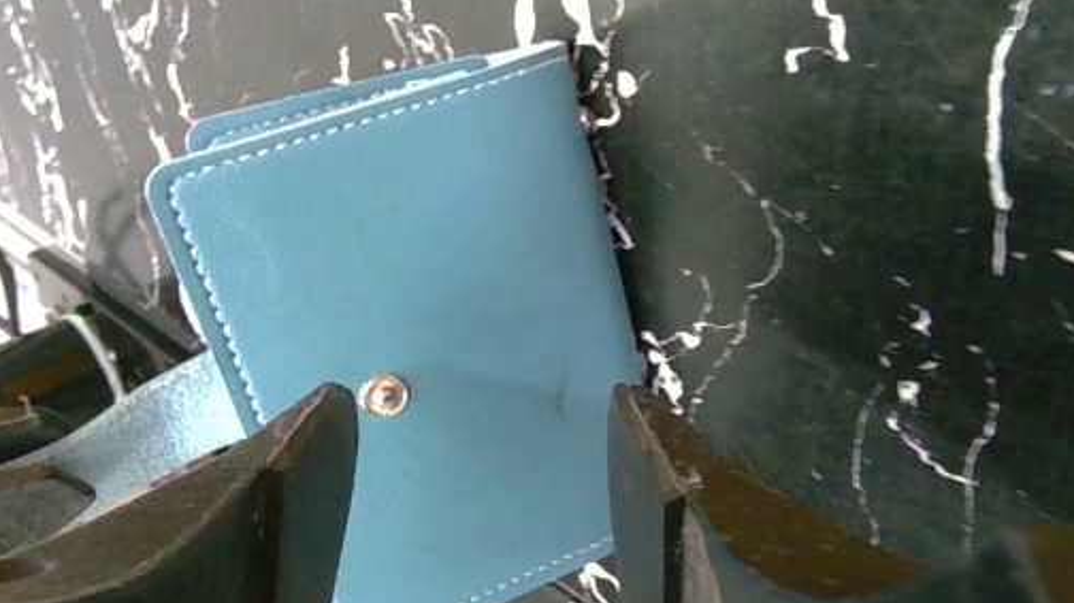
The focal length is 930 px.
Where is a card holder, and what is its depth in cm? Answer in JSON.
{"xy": [380, 205], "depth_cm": 16.3}
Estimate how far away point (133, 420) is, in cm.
17.1
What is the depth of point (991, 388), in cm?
14.2
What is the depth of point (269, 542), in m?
0.097
